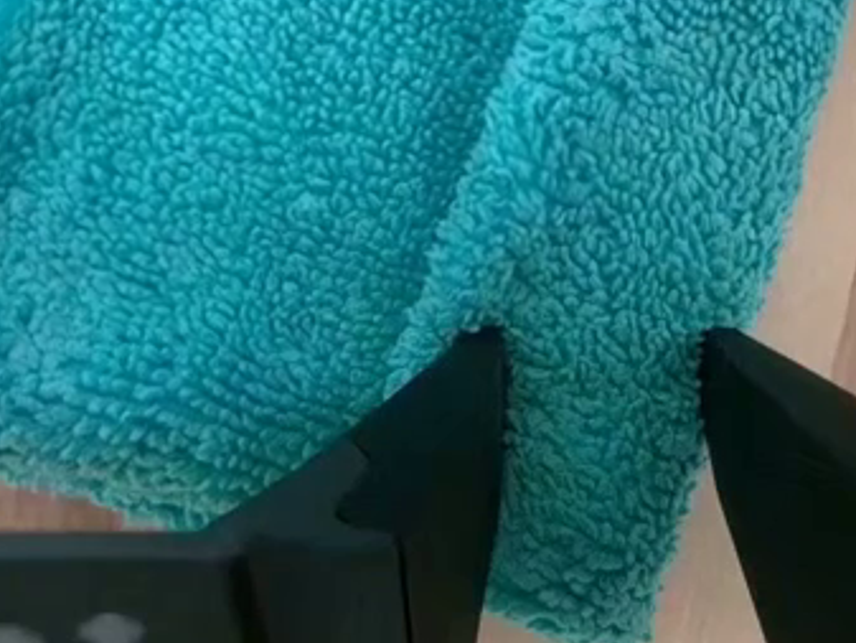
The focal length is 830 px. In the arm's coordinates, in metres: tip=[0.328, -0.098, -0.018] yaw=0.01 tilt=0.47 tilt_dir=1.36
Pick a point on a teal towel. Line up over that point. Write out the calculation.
Teal towel: at (595, 357)
Going straight down, the gripper lands at: (596, 367)
Error right in the picture: about -0.001 m
Error up in the picture: about 0.002 m
Picture right, in the arm's axes = (cos(yaw), sin(yaw)) = (cos(0.01), sin(0.01)) = (1.000, 0.010)
Picture up, in the arm's axes = (-sin(yaw), cos(yaw)) = (-0.010, 1.000)
Move = error right * picture right + error up * picture up = -0.001 * (1.000, 0.010) + 0.002 * (-0.010, 1.000) = (-0.001, 0.002) m
New position = tip + move = (0.328, -0.098) + (-0.001, 0.002) = (0.327, -0.096) m
Length of the move = sqrt((-0.001)^2 + 0.002^2) = 0.002 m
Lined up before moving (within 0.02 m)? 0.002 < 0.02, so yes
